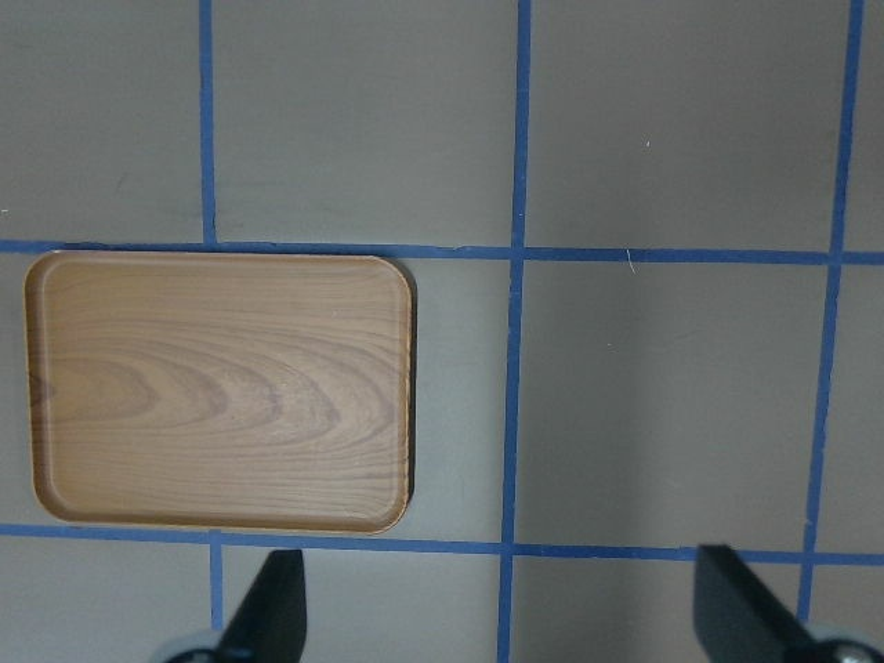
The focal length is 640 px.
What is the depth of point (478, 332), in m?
0.506
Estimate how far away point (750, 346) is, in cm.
49.9
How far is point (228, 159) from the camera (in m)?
0.499
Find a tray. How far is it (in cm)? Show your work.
Position in the image: (216, 390)
Edge pixels: (31, 387), (409, 396)
Apparent size = √((409 - 31)² + (396 - 387)²) = 378 px
Actual size ≈ 31.0 cm
Depth = focal length · actual size / apparent size = 640 · 31.0 / 378 = 52.5 cm
